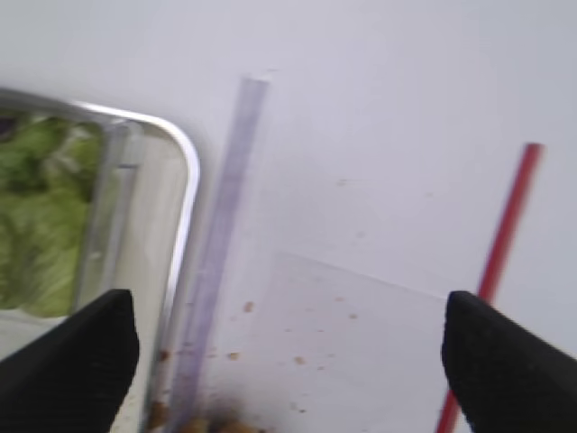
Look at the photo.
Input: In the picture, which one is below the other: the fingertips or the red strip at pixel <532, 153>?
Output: the fingertips
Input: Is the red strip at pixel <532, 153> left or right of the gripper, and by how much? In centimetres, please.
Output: 14.3 cm to the right
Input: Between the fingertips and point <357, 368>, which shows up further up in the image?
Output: the fingertips
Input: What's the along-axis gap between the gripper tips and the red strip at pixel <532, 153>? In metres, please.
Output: approx. 0.153 m
